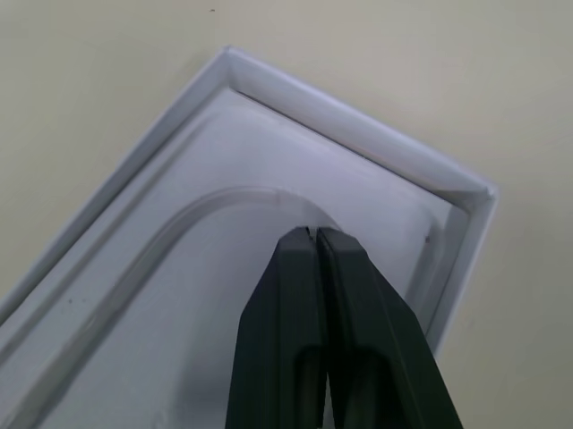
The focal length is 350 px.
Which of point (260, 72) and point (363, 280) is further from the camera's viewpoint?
point (260, 72)

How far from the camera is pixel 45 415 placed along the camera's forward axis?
8.0 centimetres

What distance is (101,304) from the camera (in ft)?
0.291

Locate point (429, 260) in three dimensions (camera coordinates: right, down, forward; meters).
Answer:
(0.043, 0.014, 0.104)

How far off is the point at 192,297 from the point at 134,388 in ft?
0.081

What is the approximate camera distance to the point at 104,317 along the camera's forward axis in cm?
8.8

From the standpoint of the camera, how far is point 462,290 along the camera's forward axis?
9.3cm

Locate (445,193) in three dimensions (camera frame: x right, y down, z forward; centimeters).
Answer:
(5.2, -0.7, 11.1)

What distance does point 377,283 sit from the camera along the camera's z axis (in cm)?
6.8

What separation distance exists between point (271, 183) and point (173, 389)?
61 mm

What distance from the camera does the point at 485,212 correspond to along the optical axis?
0.337 ft

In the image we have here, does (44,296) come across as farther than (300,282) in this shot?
Yes

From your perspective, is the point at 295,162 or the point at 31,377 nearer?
the point at 31,377

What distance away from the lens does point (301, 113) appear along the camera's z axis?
0.113 meters

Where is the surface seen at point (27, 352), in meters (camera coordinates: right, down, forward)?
(-0.061, 0.033, 0.083)

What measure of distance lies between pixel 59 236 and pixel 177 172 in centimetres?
3.6

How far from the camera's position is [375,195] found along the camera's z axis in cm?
10.9

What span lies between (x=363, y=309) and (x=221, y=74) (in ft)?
0.286

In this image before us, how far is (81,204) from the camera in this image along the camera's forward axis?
0.099 metres

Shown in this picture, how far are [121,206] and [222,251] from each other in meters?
0.031

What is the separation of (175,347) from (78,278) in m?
0.031
